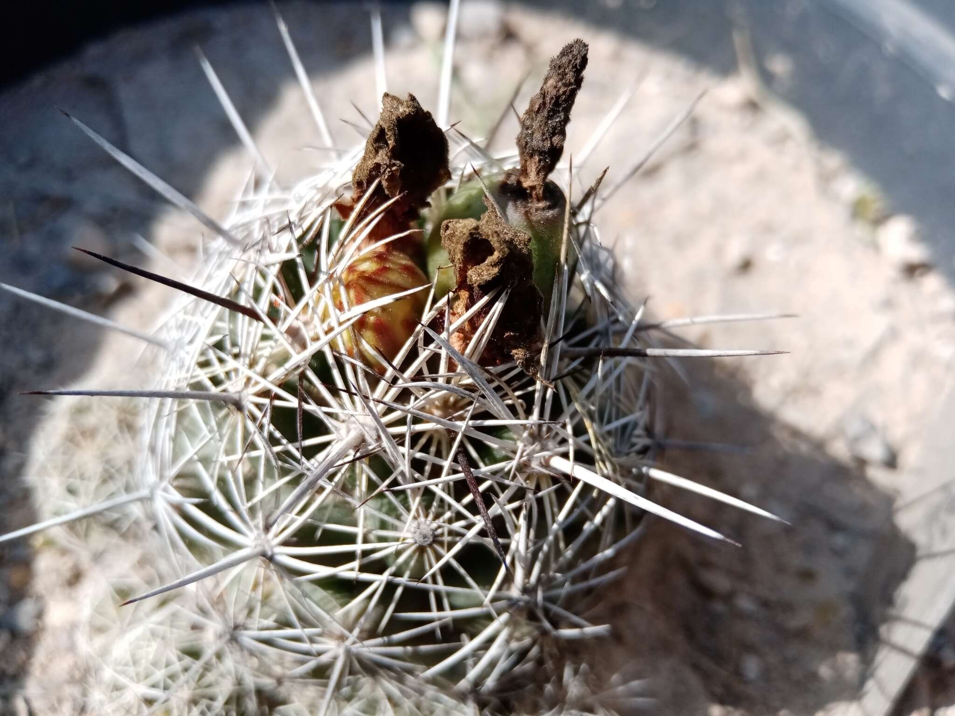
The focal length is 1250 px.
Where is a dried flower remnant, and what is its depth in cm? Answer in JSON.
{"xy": [491, 271], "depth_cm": 11.2}
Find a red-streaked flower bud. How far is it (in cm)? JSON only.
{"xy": [385, 317], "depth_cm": 12.6}
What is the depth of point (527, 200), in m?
0.126
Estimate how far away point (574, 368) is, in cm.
13.3
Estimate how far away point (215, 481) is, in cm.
13.3
